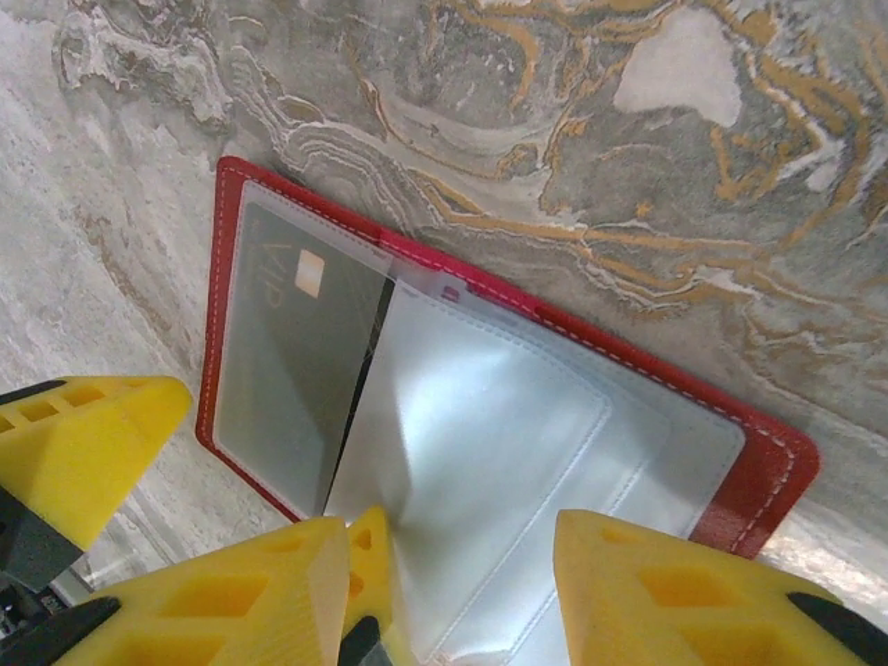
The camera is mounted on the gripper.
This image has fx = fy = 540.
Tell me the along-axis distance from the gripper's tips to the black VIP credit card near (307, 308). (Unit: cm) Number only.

6.5

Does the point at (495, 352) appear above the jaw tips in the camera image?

yep

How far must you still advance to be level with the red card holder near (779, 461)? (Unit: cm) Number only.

0.9

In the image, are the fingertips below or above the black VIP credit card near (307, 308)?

below

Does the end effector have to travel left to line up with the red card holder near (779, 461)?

nope

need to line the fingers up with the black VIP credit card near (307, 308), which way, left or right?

left

